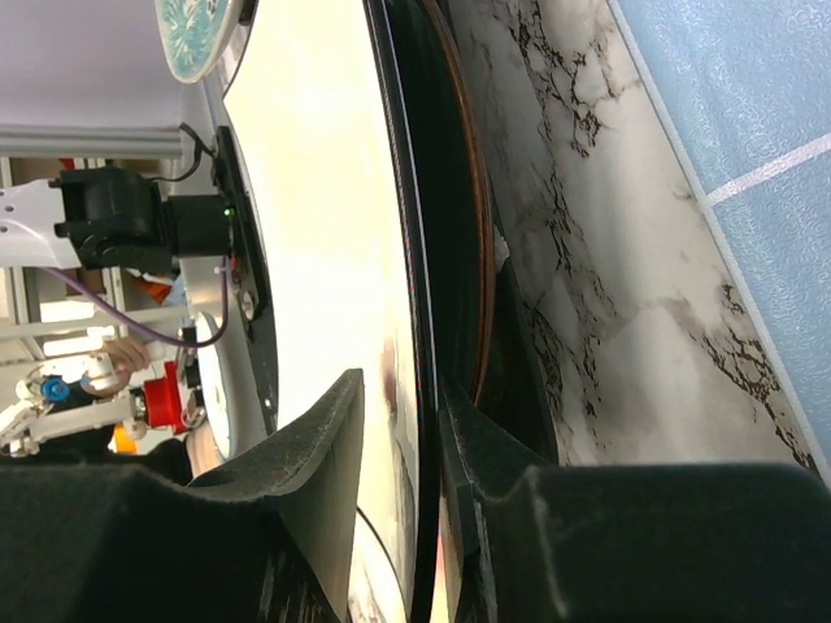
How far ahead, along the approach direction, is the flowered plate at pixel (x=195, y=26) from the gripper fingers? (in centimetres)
32.6
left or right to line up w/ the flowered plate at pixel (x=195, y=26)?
left
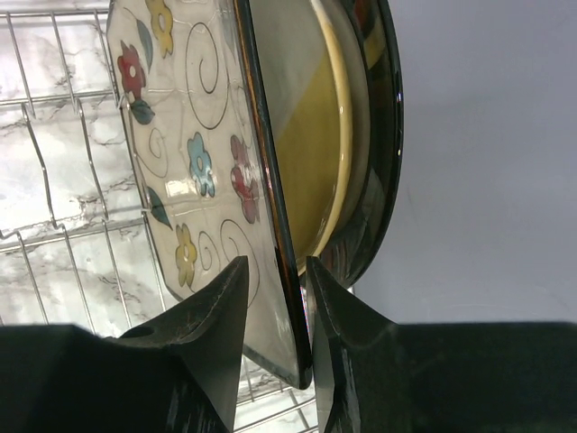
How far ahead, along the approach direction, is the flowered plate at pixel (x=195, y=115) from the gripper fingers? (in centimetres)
7.6
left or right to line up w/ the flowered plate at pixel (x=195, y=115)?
left
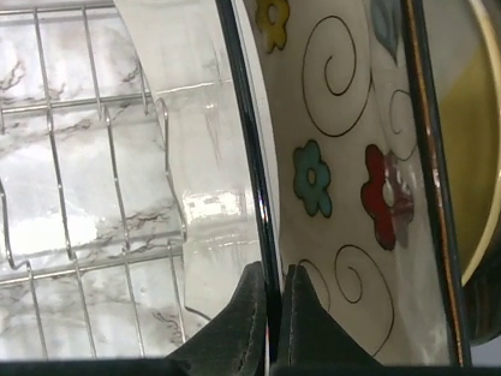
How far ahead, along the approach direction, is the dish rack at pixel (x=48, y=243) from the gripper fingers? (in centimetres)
11.7
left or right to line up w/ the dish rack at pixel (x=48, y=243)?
left
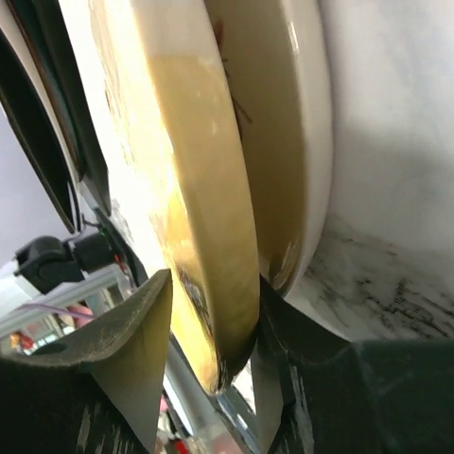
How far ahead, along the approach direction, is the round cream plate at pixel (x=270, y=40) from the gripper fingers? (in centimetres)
0.7
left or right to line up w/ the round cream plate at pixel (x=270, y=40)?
right
